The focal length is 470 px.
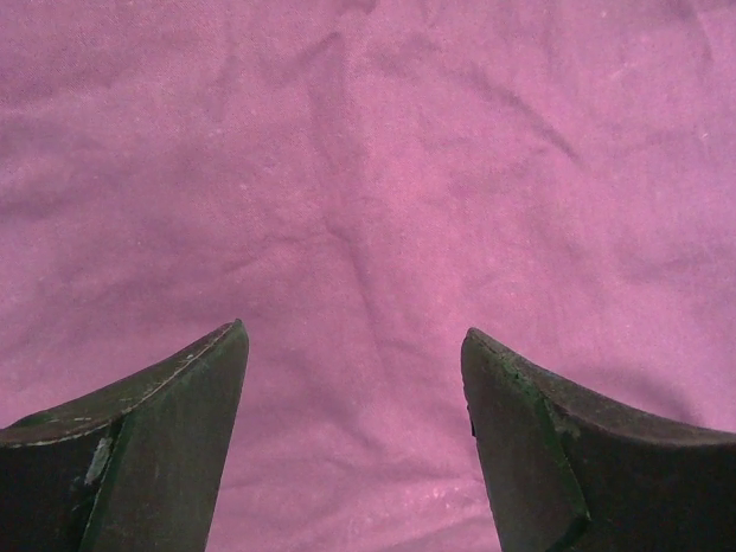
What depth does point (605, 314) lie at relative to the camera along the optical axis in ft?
0.792

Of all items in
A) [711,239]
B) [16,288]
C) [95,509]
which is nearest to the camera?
[95,509]

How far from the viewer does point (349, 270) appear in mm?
216

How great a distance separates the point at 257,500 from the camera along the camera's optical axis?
0.252 meters

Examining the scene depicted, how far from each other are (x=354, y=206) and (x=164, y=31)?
10.1 cm

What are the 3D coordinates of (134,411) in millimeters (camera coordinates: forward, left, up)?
(78, 40, -23)

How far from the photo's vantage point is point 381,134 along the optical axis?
19.7cm

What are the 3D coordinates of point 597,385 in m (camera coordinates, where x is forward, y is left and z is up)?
(0.256, -0.126, -0.060)

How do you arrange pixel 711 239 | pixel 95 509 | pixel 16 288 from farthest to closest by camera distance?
pixel 711 239 > pixel 16 288 > pixel 95 509

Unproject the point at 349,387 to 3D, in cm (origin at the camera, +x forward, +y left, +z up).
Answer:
(23.7, 1.0, -5.7)

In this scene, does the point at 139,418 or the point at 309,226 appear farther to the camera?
the point at 309,226

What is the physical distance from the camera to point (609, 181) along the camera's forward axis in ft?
0.713

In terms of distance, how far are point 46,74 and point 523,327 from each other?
236 millimetres

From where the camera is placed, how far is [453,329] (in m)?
0.233

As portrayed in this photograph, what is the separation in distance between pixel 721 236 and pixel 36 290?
32.7 centimetres

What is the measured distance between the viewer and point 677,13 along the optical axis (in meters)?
0.195

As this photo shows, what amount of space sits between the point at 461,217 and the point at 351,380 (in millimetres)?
97

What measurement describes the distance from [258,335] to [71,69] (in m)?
0.133

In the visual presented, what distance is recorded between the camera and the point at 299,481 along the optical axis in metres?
0.252

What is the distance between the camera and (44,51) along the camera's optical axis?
170mm

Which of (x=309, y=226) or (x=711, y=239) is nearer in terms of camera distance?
(x=309, y=226)

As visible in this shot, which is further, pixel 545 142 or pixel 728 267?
pixel 728 267

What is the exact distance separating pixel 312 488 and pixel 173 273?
0.460ft
